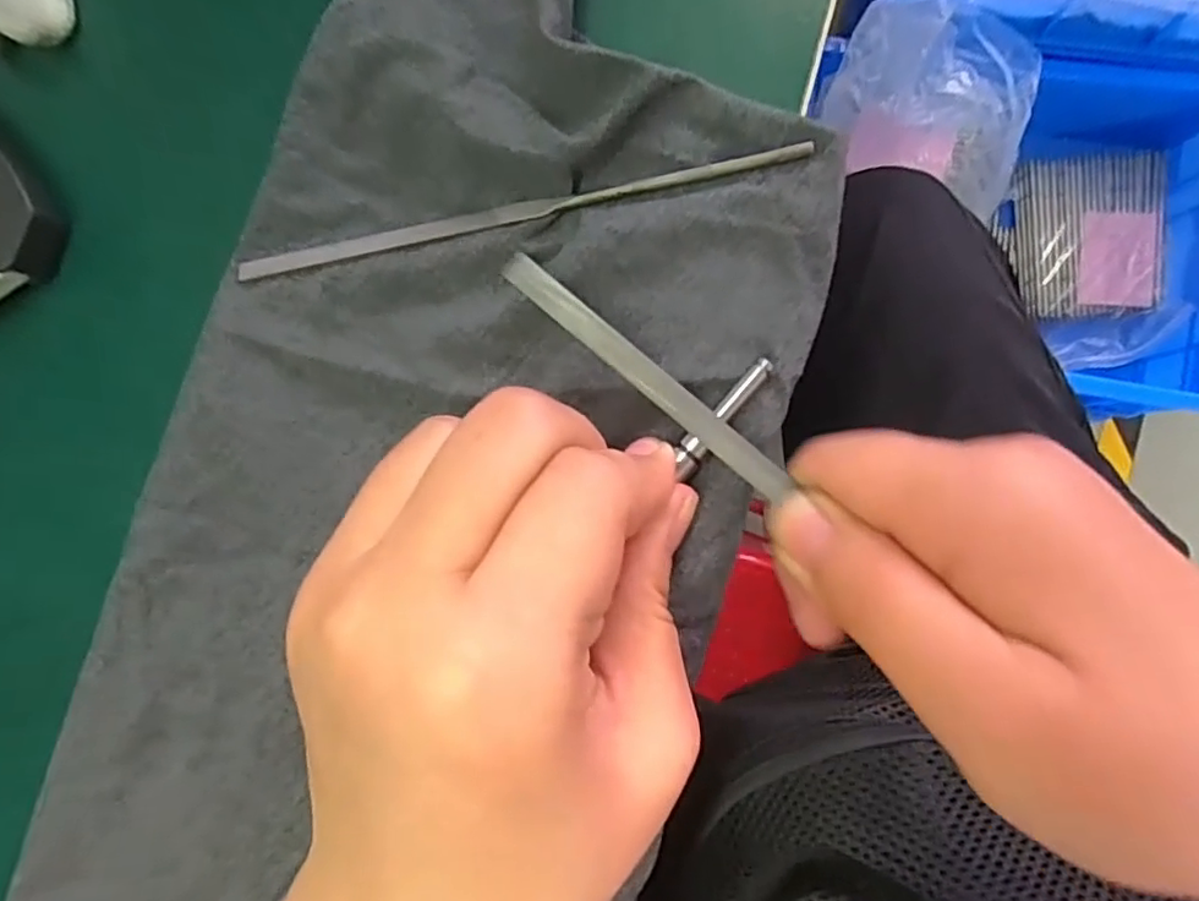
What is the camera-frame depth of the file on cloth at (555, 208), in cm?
17.0
